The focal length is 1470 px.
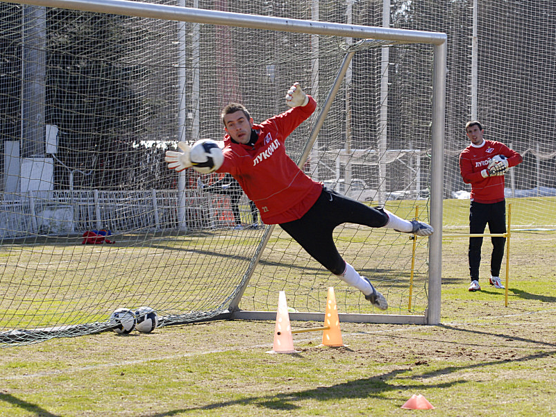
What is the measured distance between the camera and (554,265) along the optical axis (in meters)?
27.0

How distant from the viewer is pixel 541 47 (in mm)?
40267

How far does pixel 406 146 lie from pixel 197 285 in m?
3.28

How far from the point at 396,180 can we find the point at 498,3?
23.6 m

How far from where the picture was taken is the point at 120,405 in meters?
9.53

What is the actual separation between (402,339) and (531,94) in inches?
1058

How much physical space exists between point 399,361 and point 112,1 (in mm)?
3799

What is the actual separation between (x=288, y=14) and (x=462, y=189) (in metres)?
14.8

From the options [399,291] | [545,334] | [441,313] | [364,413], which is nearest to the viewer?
[364,413]

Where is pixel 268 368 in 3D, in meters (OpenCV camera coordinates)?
(-0.08, 1.29, 11.77)

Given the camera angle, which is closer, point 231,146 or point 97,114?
point 231,146

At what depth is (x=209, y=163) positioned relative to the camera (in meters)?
10.6

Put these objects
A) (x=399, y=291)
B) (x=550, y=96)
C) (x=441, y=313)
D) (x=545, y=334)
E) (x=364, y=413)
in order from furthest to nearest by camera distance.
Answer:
(x=550, y=96) → (x=399, y=291) → (x=441, y=313) → (x=545, y=334) → (x=364, y=413)

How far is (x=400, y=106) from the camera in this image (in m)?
18.4

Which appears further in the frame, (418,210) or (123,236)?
(123,236)

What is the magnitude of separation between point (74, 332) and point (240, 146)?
12.0 feet

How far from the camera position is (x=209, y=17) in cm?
1293

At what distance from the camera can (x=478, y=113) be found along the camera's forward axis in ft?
139

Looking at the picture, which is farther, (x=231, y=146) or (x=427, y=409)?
(x=231, y=146)

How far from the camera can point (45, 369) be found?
11762 mm

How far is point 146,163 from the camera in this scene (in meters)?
18.9

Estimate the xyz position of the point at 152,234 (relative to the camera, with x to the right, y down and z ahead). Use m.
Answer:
(-1.67, 0.35, 19.45)

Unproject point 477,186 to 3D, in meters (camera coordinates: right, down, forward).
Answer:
(2.80, -0.30, 20.70)
